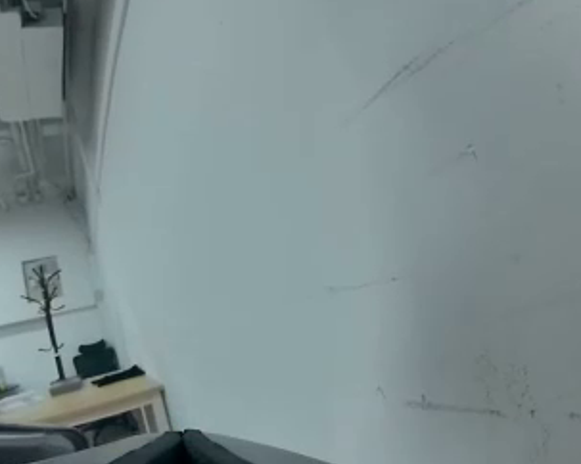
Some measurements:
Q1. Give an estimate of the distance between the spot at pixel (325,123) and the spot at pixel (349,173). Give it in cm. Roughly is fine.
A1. 6 cm

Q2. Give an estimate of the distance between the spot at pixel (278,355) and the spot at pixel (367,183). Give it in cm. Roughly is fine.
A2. 29 cm

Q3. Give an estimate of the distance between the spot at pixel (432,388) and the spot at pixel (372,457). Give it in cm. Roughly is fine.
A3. 13 cm

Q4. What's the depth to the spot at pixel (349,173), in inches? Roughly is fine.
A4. 12 in

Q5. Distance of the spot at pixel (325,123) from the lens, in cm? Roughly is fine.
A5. 32 cm

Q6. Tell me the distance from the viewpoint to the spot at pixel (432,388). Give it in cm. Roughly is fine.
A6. 25 cm

